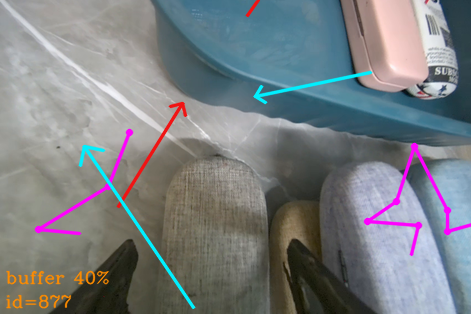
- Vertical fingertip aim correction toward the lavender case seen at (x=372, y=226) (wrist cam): up
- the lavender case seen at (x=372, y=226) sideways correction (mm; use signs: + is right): 74
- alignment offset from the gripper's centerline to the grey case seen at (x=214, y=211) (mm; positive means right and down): (1, -17)
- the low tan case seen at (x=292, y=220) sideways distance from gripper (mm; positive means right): 52
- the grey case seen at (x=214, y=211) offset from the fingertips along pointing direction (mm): 8
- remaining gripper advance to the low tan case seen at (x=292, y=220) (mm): 25
